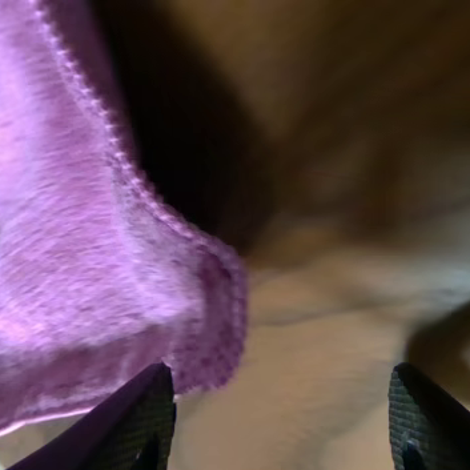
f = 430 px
If the gripper were to line up with the purple cloth at (x=96, y=290), would it shift left or right?
a) left
b) right
a
8 cm forward along the gripper axis — would that still leave it short of the purple cloth at (x=96, y=290)?
a) No
b) Yes
a
